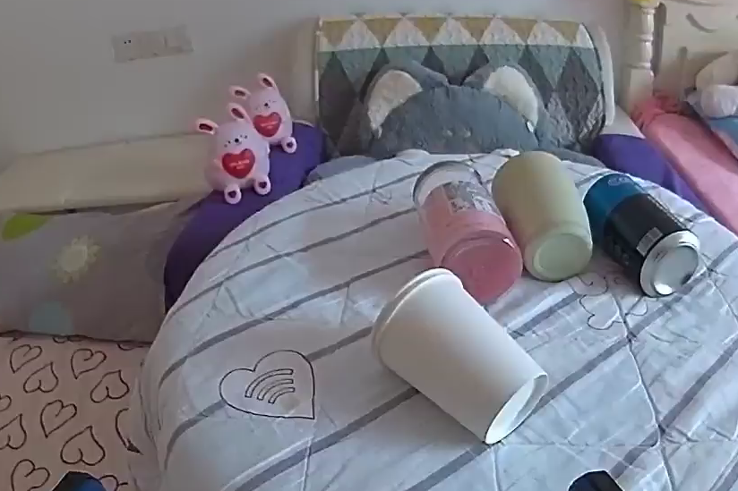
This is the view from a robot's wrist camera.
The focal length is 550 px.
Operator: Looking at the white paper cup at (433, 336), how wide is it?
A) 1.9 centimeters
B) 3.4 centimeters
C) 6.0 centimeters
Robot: C
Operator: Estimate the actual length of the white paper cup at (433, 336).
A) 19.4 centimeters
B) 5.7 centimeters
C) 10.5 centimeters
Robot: C
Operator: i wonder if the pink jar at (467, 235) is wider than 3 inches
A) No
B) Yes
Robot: A
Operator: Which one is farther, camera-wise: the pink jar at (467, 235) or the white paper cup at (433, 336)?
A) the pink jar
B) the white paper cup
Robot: A
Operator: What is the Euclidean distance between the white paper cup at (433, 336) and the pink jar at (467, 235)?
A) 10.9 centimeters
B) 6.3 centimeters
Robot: A
